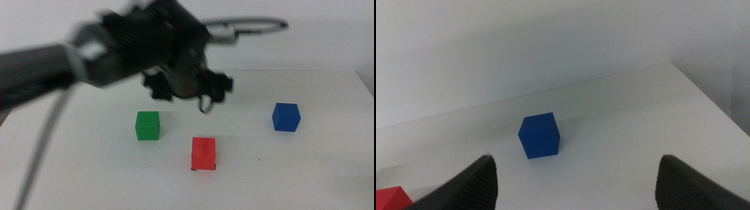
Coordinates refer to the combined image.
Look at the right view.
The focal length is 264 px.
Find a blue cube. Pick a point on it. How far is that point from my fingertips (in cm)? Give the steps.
Where the fingertips would meet: pixel (577, 174), depth ~ 11.9 cm
Blue cube: pixel (538, 135), depth ~ 39.9 cm
Ahead = object depth - fingertip depth = 39.9 - 11.9 = 28.0 cm
Right of the fingertips ~ -4.3 cm
Down from the fingertips ~ 1.6 cm
Total distance = sqrt(ahead**2 + right**2 + down**2) = sqrt(28.0**2 + (-4.3)**2 + 1.6**2) = 28.4 cm
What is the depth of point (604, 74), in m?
0.64
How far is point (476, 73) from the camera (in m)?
0.65
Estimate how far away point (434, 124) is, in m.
0.63
